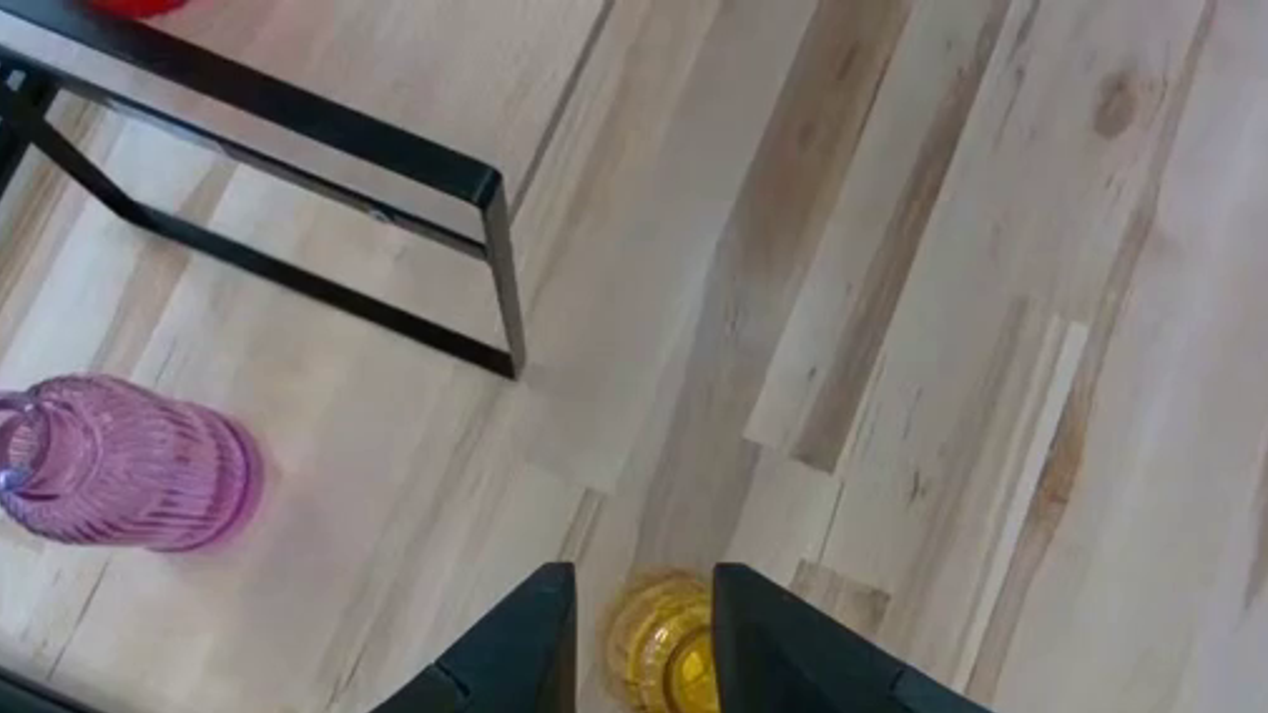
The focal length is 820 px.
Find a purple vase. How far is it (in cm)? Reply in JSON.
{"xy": [114, 465], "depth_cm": 27.1}
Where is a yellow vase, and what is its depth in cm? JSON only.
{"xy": [656, 636], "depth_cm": 27.0}
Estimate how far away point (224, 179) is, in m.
0.382
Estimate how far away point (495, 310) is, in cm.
37.5
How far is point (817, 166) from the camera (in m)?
0.386
